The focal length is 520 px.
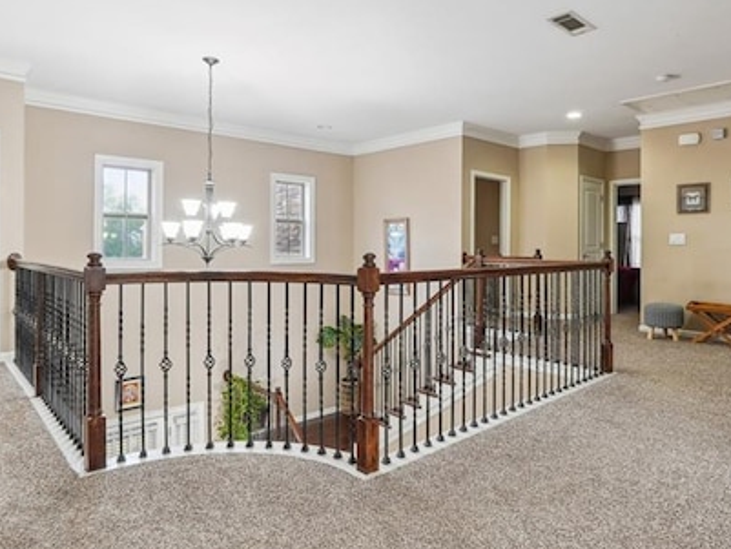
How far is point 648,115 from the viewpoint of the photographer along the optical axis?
608 cm

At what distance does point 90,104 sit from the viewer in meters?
6.32

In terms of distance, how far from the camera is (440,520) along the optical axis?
84.8 inches

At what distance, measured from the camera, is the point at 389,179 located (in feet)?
26.5

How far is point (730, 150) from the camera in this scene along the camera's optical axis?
5.55m

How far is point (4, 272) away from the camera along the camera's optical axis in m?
5.04

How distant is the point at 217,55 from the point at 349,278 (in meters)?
3.07

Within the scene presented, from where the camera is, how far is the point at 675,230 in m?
6.04

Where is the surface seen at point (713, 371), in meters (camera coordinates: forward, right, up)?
(4.33, 3.10, -0.86)

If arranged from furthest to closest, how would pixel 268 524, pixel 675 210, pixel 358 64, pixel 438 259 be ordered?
pixel 438 259
pixel 675 210
pixel 358 64
pixel 268 524

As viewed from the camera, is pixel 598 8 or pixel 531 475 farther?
pixel 598 8

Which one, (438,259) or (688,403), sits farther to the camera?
(438,259)

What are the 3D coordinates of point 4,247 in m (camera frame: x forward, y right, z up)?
(5.06, -3.21, 0.25)

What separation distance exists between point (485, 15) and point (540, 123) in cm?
352

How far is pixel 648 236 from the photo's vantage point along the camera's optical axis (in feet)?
20.7

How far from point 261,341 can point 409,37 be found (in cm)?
529

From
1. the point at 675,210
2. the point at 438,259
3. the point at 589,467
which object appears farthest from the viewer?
the point at 438,259

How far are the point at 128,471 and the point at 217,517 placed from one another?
711 mm

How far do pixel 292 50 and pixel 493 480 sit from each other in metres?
3.76

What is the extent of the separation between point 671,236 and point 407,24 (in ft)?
14.2

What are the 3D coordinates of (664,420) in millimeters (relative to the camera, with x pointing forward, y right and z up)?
(3192, 1939, -943)

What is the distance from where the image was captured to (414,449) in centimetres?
290

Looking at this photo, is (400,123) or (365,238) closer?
(400,123)
